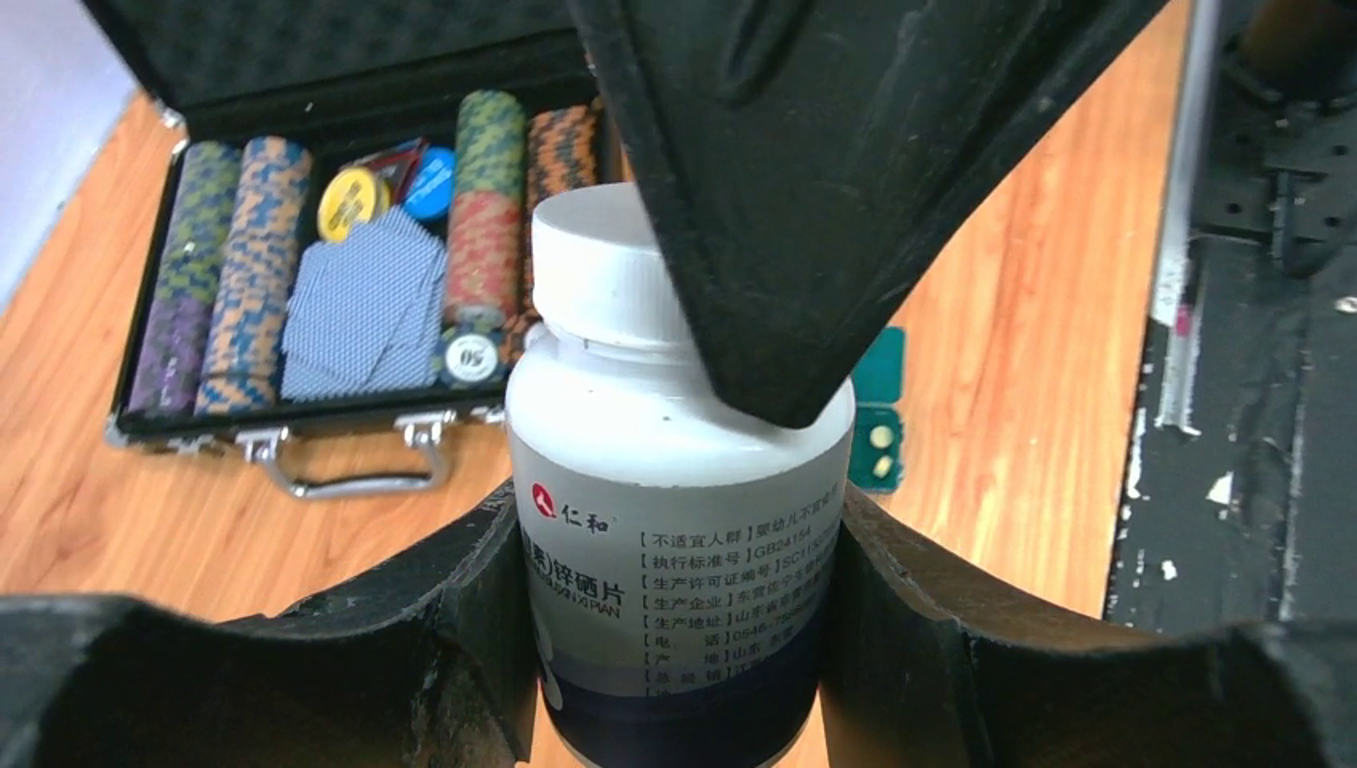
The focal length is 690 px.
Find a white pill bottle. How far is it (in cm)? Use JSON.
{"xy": [680, 496], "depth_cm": 8.0}
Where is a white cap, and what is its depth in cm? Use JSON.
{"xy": [605, 300], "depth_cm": 7.8}
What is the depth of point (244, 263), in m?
0.393
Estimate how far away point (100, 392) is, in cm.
44.2
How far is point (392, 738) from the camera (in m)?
0.060
